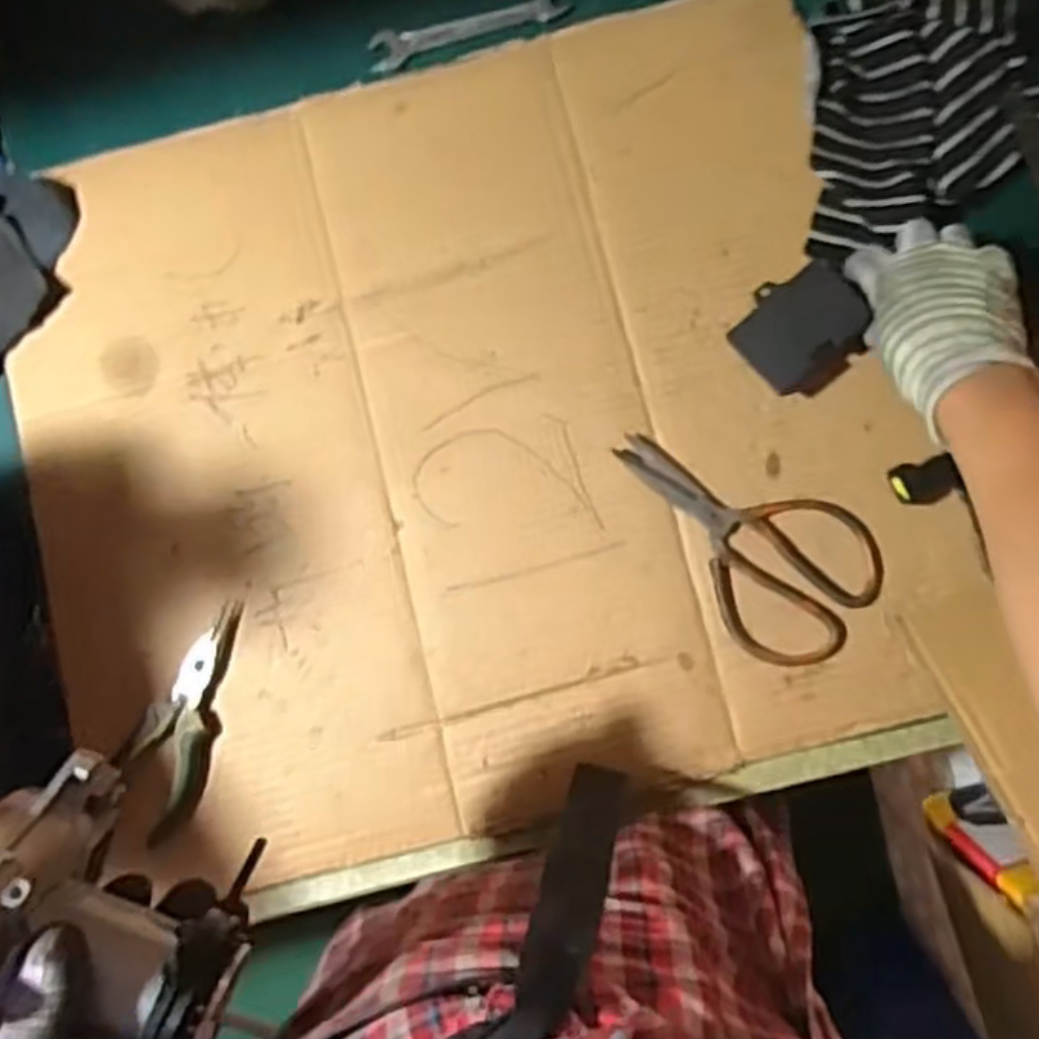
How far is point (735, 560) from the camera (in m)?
0.63
